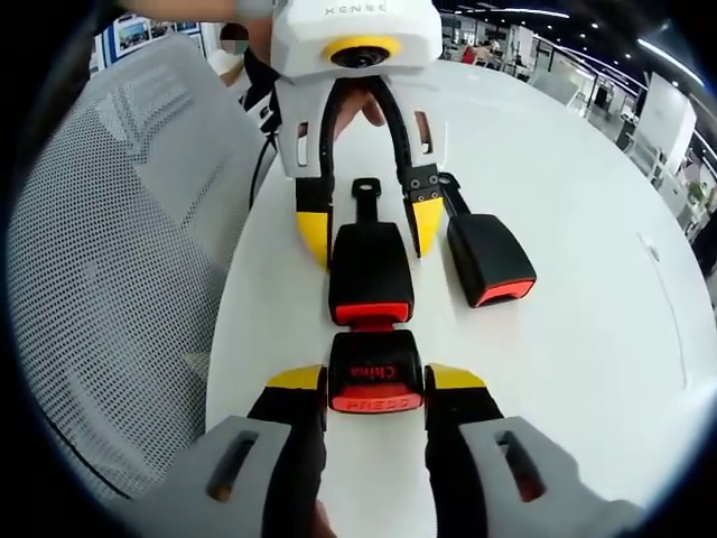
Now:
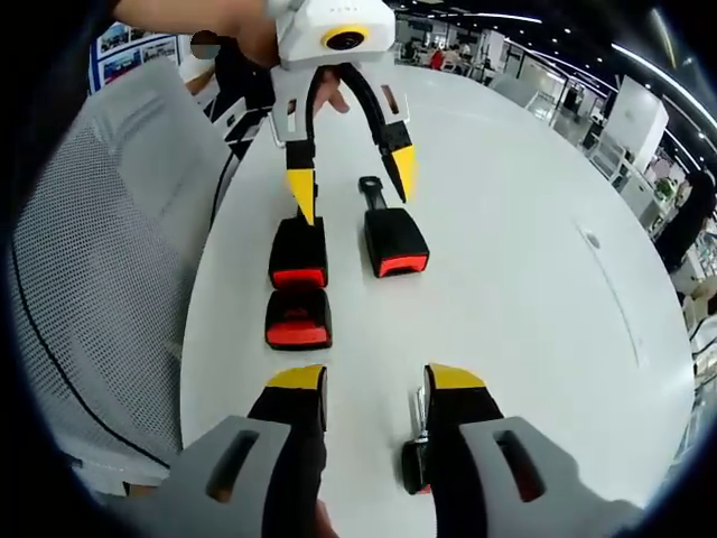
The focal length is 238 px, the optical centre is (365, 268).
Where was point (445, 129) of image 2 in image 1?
[504, 125]
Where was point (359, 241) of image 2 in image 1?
[442, 255]
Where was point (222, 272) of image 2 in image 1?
[260, 292]
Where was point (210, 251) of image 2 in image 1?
[243, 262]
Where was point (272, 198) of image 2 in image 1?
hidden
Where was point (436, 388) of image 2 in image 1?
on the gripper
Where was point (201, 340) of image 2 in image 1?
[233, 384]
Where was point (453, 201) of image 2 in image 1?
[532, 208]
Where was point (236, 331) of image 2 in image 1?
hidden
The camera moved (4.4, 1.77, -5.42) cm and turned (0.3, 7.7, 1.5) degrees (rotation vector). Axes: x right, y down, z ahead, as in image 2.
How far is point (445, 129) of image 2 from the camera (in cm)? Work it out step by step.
Same point in image 1: (504, 125)
Lens distortion: too large to triangulate
Depth ≈ 43.6 cm
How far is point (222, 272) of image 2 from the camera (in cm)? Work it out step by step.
Same point in image 1: (260, 292)
Lens distortion: too large to triangulate
Depth ≈ 21.5 cm
